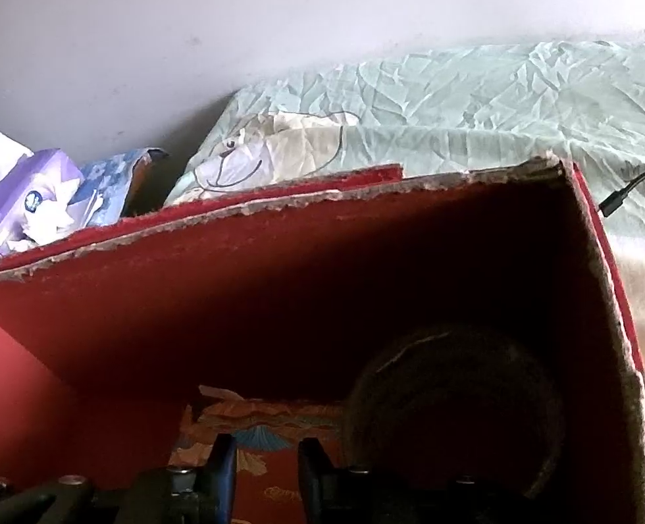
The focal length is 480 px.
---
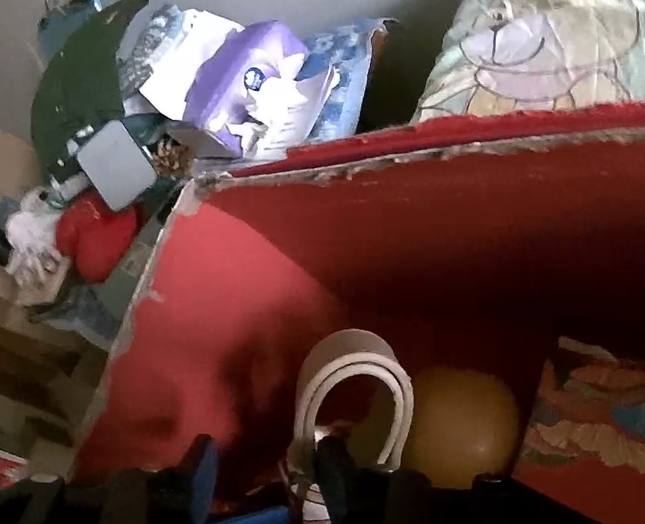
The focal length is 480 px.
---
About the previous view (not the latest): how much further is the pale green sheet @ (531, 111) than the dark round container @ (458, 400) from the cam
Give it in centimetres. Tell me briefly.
Approximately 17.3 cm.
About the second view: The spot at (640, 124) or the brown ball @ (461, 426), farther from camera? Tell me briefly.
The brown ball @ (461, 426) is farther.
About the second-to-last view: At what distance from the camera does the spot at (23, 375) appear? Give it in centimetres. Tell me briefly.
25.3 cm.
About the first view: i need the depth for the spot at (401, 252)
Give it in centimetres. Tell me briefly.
Around 15.9 cm.
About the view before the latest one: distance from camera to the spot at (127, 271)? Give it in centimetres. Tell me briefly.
Estimated at 18.4 cm.
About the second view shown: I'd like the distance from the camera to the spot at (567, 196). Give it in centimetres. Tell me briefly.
11.8 cm, roughly.
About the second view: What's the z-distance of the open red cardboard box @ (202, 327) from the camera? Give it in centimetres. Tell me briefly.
Somewhere near 19.7 cm.
